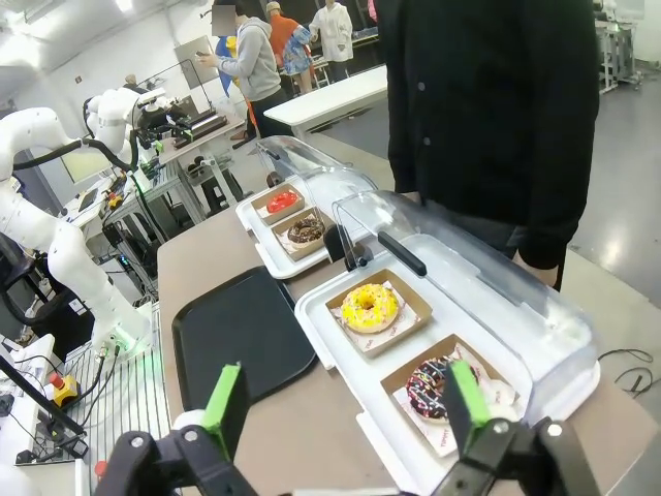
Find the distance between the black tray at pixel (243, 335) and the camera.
The black tray at pixel (243, 335) sits about 71.9 centimetres away.
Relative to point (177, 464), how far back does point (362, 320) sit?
Point (362, 320) is farther by 48.2 centimetres.
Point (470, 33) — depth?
Approximately 38.4 centimetres.
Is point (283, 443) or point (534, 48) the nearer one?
Point (534, 48) is nearer.
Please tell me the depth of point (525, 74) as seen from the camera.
Roughly 36.5 centimetres from the viewpoint.
